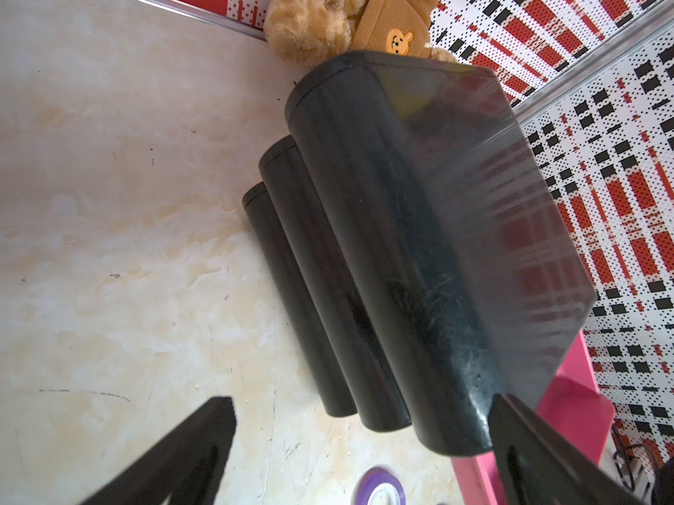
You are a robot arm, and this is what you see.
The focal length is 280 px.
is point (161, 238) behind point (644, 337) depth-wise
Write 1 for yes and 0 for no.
0
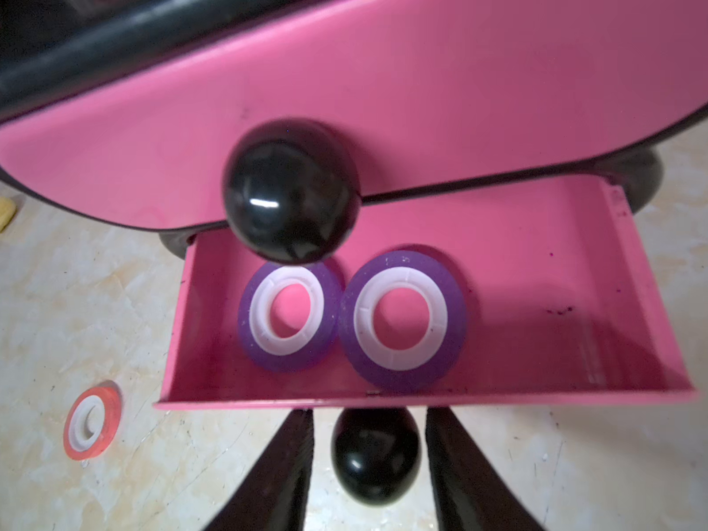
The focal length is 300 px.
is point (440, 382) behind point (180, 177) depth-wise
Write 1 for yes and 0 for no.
1
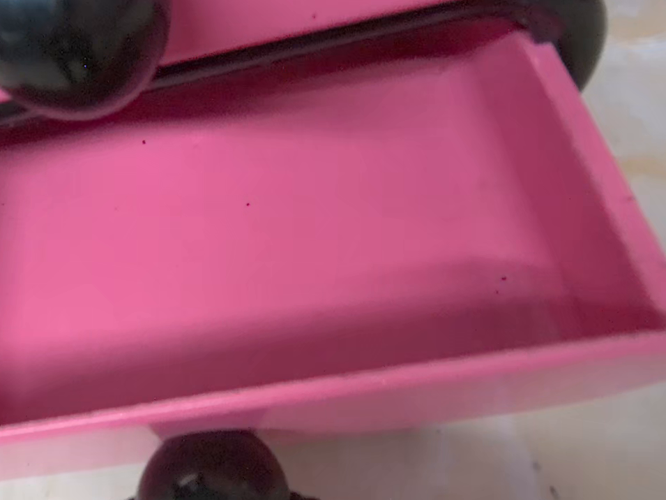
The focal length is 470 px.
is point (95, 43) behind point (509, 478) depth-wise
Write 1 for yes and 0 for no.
0
